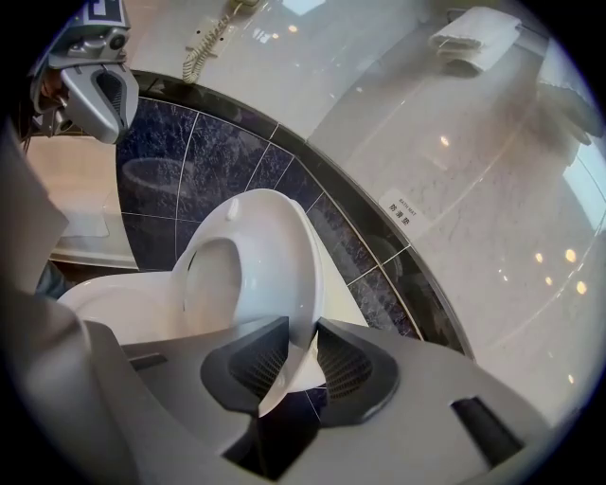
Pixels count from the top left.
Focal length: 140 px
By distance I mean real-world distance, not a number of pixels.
The spot at [415, 289] from the spot at [202, 151], distance?
Roughly 61.9cm.

From the camera, how far is the spot at [196, 206]?
Its depth is about 46.0cm.

What is the depth value of the spot at [398, 326]?
It's 21.3cm away.

What's the depth to the spot at [415, 289]?
Roughly 20.0cm from the viewpoint.

Which of the spot at [391, 144] and the spot at [420, 171] is at the front, depth-wise?
The nearer one is the spot at [420, 171].

What's the camera depth reading for the spot at [202, 151]?
I'd say 32.5cm.

From where this photo was taken, how far away is the spot at [251, 164]?
43.2cm, roughly.

